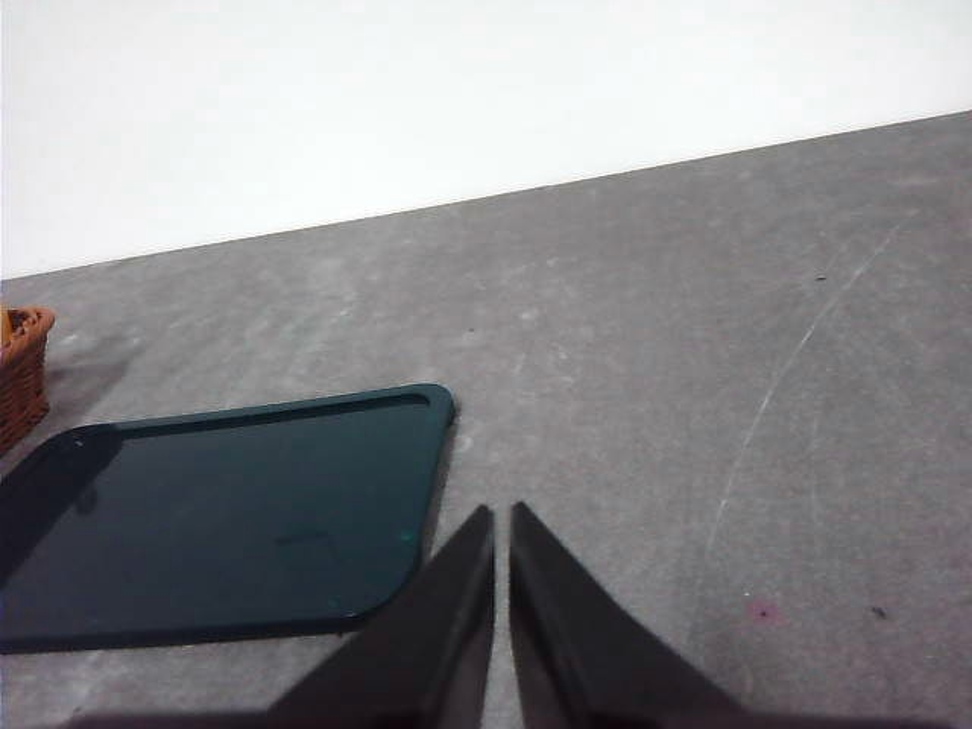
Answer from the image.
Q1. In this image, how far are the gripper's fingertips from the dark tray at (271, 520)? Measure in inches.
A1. 9.5 in

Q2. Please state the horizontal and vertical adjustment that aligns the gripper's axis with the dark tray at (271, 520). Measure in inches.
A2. left: 4.3 in / down: 4.7 in

